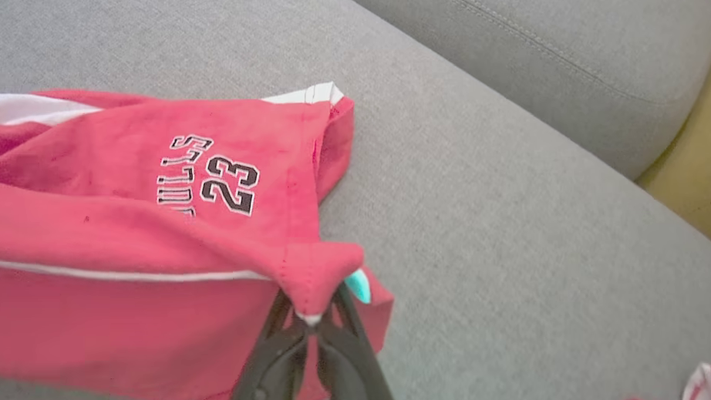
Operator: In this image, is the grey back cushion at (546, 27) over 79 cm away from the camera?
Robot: no
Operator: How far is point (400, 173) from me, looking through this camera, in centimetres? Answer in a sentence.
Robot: The camera is separated from point (400, 173) by 27.2 cm.
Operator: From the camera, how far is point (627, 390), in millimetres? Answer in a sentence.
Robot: Point (627, 390) has a depth from the camera of 228 mm.
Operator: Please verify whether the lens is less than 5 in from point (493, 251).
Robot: no
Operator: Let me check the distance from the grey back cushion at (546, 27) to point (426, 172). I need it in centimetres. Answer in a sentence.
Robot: As the crow flies, the grey back cushion at (546, 27) to point (426, 172) is 27.5 cm.
